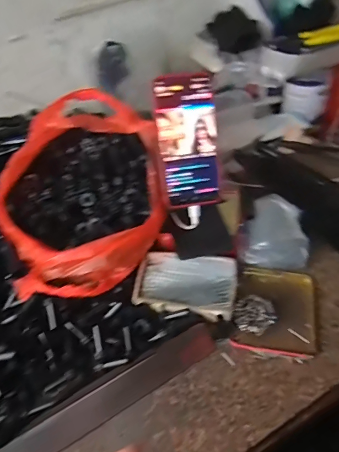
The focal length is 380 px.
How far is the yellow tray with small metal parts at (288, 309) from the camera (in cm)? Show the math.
Edge pixels: (274, 269), (274, 355)
Real size across the line of sight ≈ 10.9 cm
Size in the image = 355 - 269 = 86 px
Distance from the camera = focal length * real size / size in the image = 380 * 10.9 / 86 = 48.2 cm
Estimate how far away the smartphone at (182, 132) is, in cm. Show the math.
Edge pixels: (179, 72), (195, 205)
Real size across the line of sight ≈ 17.0 cm
Size in the image = sqrt((195 - 179)^2 + (205 - 72)^2) = 134 px
Distance from the camera = focal length * real size / size in the image = 380 * 17.0 / 134 = 48.2 cm
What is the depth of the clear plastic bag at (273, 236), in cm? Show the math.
Edge pixels: (273, 193), (273, 268)
Real size across the line of sight ≈ 11.0 cm
Size in the image = 268 - 193 = 75 px
Distance from the camera = focal length * real size / size in the image = 380 * 11.0 / 75 = 55.7 cm
